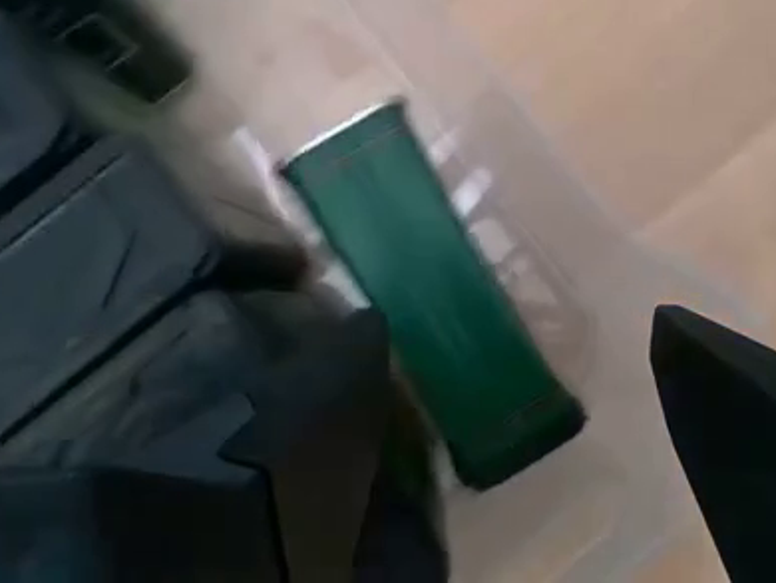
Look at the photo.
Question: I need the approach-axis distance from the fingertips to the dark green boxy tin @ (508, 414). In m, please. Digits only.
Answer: 0.018

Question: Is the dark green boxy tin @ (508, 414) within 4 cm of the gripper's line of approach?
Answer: Yep.

